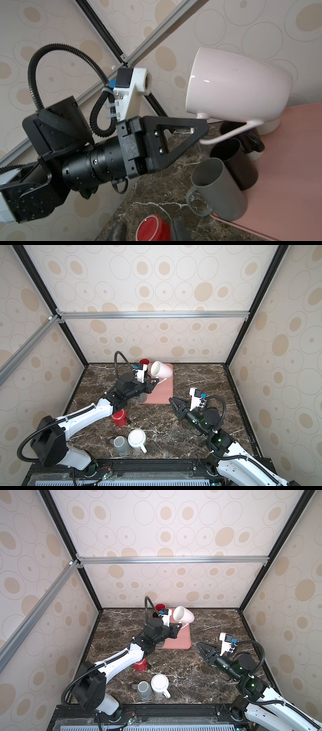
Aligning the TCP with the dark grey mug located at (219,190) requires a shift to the right.
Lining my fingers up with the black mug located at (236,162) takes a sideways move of 20.2 centimetres right.
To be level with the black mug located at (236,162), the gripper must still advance 26.5 centimetres.
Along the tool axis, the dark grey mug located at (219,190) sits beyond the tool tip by 20.8 centimetres.
